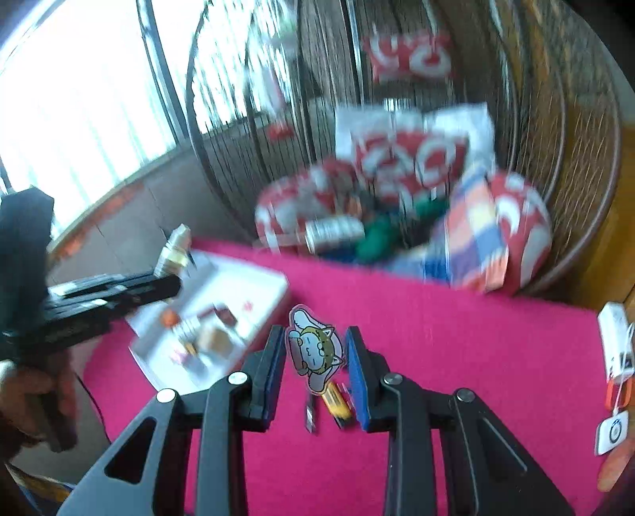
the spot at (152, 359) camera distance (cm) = 41
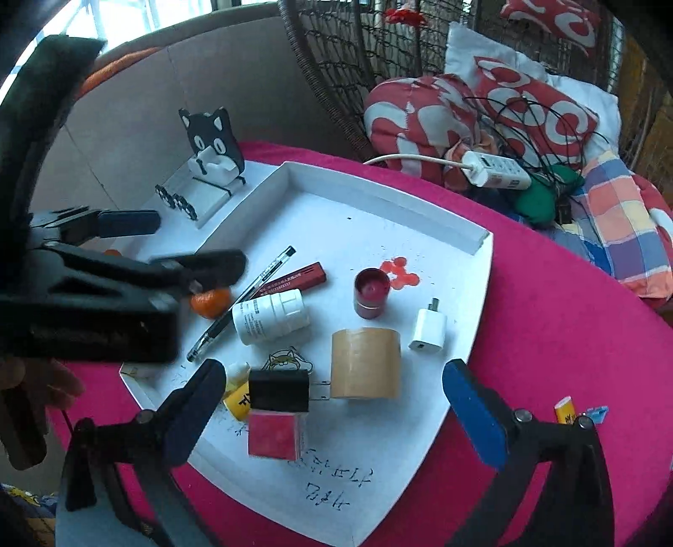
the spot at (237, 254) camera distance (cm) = 11
